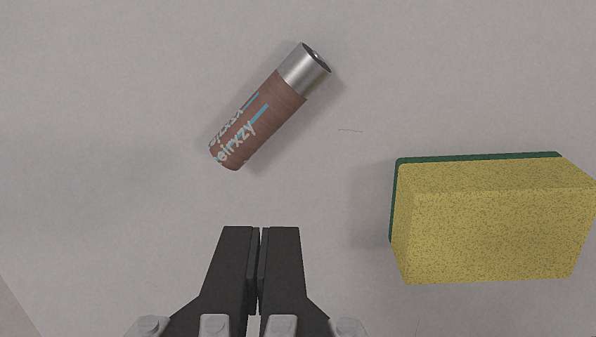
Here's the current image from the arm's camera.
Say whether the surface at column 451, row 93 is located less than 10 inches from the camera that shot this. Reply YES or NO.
YES.

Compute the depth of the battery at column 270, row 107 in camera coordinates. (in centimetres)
~17.8 centimetres.

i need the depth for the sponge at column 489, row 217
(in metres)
~0.186 metres.

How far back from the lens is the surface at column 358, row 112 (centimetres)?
~20.2 centimetres.

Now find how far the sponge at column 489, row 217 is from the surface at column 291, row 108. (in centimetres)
~11.0 centimetres.

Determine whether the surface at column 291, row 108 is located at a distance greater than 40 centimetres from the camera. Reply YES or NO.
NO.

